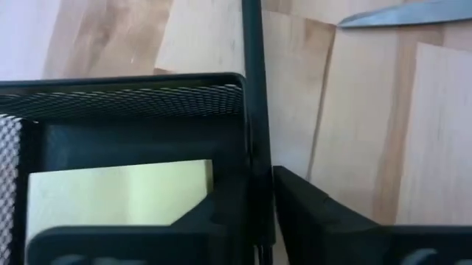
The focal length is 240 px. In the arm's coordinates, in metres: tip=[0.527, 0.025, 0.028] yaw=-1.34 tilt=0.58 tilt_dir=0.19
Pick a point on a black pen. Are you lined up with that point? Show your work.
Black pen: pixel (254, 110)
Spot straight below the gripper: (260, 176)
Error right in the image ≈ -0.004 m
Error up in the image ≈ 0.029 m
Image right, in the arm's axes = (cos(yaw), sin(yaw)) = (cos(-1.34), sin(-1.34)) = (0.229, -0.973)
Image up, in the arm's axes = (-sin(yaw), cos(yaw)) = (0.973, 0.229)
Move = error right × image right + error up × image up = -0.004 × (0.229, -0.973) + 0.029 × (0.973, 0.229) = (0.027, 0.011) m
Target = tip + move = (0.527, 0.025) + (0.027, 0.011) = (0.554, 0.036) m
Length of the move = √(0.027² + 0.011²) = 0.029 m
Lined up (within 0.02 m)? 0.029 ≥ 0.02, so no
